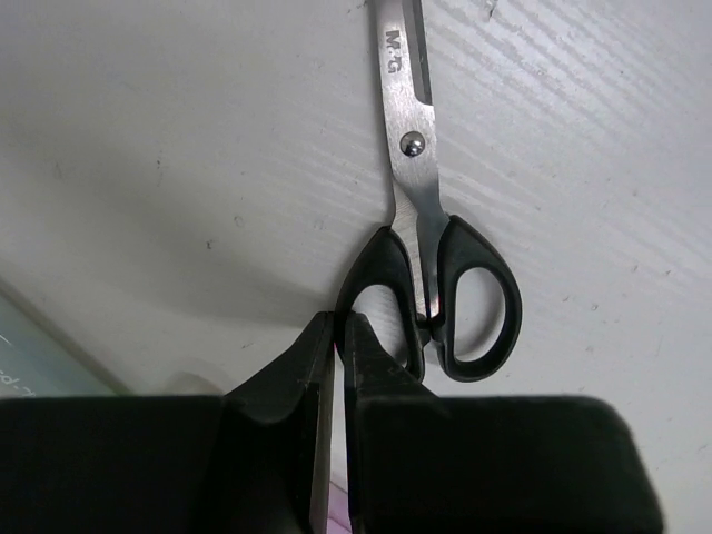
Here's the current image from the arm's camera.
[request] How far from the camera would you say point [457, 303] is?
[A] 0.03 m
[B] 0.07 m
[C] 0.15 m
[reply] [C] 0.15 m
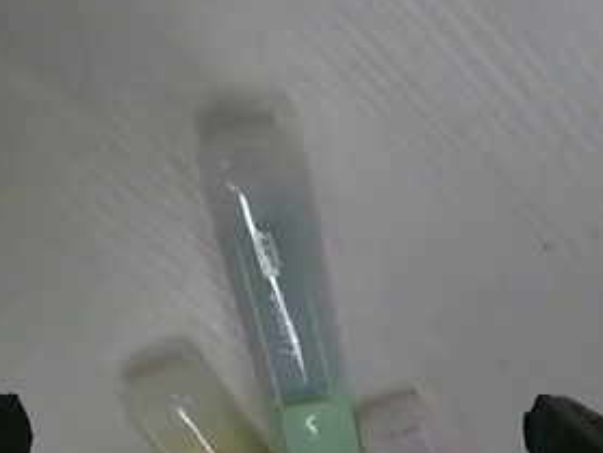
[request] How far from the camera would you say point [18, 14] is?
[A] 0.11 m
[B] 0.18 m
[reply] [B] 0.18 m
